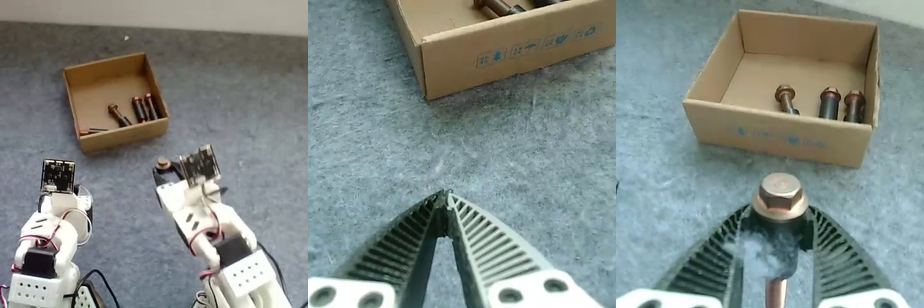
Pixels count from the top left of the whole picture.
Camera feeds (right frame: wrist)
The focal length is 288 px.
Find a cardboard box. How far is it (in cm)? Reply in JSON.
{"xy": [776, 137], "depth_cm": 24.2}
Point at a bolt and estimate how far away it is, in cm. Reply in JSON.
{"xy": [780, 193], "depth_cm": 10.4}
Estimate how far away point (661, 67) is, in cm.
34.5
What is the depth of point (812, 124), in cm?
22.2
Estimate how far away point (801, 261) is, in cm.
21.0
